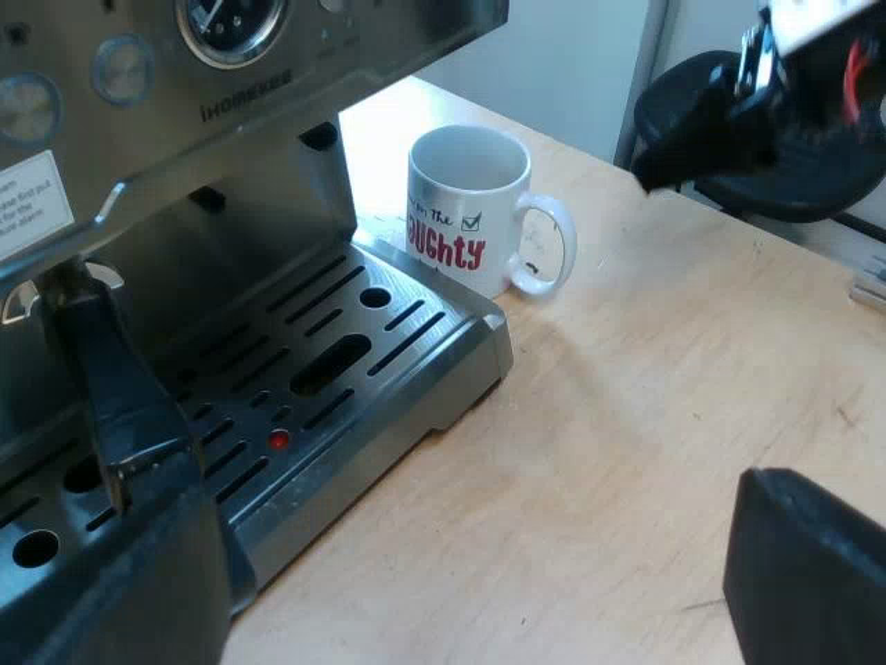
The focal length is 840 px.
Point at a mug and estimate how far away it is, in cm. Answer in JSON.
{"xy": [468, 204], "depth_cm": 51.7}
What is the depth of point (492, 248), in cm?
54.7
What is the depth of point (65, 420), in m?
0.417
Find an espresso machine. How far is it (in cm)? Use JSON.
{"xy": [223, 359], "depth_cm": 45.4}
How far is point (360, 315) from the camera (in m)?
0.484
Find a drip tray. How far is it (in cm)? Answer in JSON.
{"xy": [309, 387], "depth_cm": 45.1}
